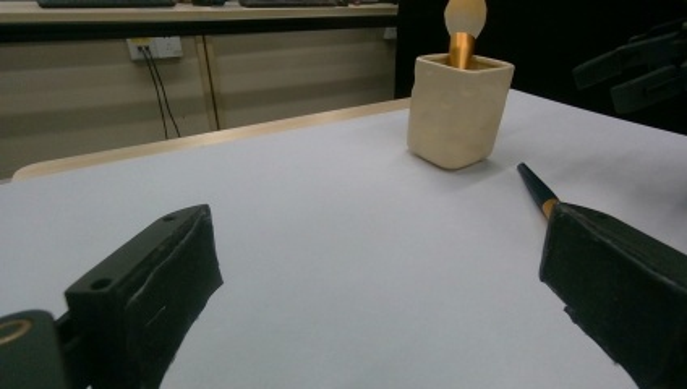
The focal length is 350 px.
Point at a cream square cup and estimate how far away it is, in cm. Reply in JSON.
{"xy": [459, 96], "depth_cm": 34.1}
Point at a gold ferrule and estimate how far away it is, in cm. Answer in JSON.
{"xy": [460, 49], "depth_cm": 38.3}
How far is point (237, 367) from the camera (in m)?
0.188
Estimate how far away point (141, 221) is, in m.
0.295
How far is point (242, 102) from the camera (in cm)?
153.6
